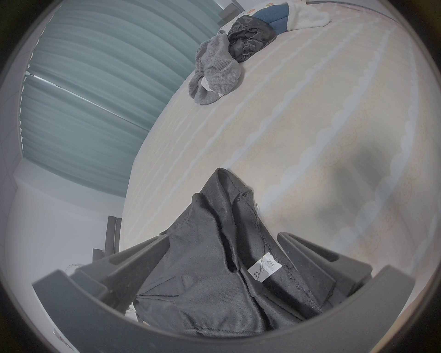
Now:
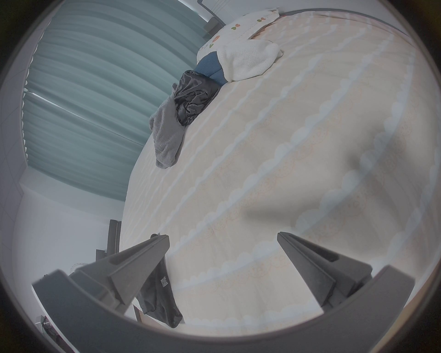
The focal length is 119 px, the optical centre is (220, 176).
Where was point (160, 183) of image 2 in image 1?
[208, 117]
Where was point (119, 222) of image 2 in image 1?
[119, 218]
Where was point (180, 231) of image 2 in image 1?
[307, 127]
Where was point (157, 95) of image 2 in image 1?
[168, 76]
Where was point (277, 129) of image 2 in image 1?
out of view
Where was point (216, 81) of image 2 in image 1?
[274, 29]
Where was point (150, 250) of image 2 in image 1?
on the gripper
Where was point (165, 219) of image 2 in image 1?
[243, 139]
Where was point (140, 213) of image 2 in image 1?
[160, 179]
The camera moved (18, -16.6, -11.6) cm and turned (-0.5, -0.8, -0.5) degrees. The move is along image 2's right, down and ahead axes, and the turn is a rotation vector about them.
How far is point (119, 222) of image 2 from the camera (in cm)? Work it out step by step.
Same point in image 1: (119, 218)
Lens distortion: too large to triangulate
Depth by eye ≈ 191.4 cm
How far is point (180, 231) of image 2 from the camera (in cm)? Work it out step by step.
Same point in image 1: (307, 127)
Lens distortion: too large to triangulate
Depth by eye ≈ 22.3 cm
